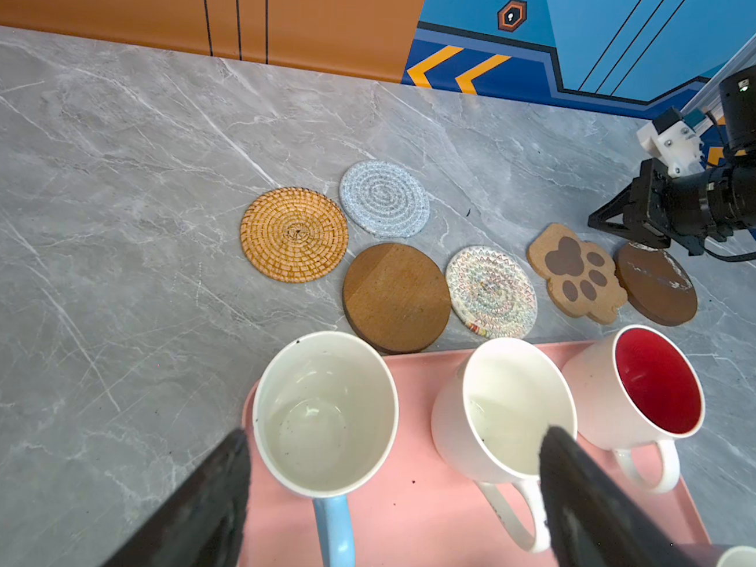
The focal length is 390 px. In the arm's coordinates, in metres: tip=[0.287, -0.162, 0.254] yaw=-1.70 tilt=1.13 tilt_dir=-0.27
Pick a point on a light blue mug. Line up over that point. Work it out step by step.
Light blue mug: pixel (325, 417)
Spot straight below the gripper: (319, 502)
Error right in the image ≈ 0.010 m
Error up in the image ≈ 0.060 m
Image right, in the arm's axes = (cos(yaw), sin(yaw)) = (cos(-1.70), sin(-1.70)) = (-0.129, -0.992)
Image up, in the arm's axes = (-sin(yaw), cos(yaw)) = (0.992, -0.129)
Move = error right * image right + error up * image up = 0.010 * (-0.129, -0.992) + 0.060 * (0.992, -0.129) = (0.058, -0.018) m
Target = tip + move = (0.287, -0.162) + (0.058, -0.018) = (0.345, -0.180) m
Distance to move = sqrt(0.058^2 + (-0.018)^2) = 0.061 m
Lined up before the move (within 0.02 m)? 0.061 >= 0.02, so no
